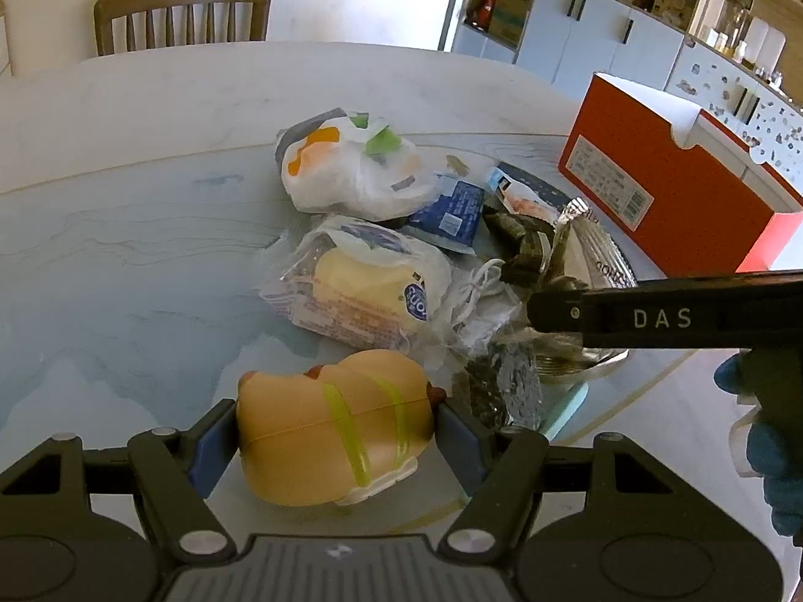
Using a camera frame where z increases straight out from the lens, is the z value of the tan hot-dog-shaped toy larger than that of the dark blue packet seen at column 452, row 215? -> no
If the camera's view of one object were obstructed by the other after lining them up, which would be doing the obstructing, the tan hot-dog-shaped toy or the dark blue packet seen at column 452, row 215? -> the tan hot-dog-shaped toy
